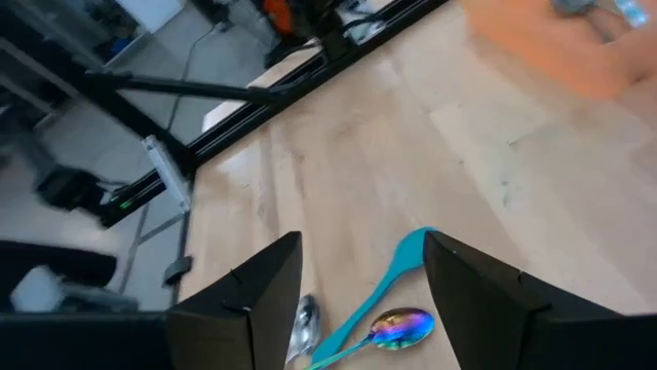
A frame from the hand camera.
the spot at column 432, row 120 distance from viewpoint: 15.8 inches
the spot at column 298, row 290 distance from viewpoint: 3.8 inches
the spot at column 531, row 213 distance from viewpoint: 11.2 inches
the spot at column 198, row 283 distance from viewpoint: 18.5 inches
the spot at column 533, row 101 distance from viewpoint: 13.5 inches
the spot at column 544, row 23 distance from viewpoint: 15.4 inches
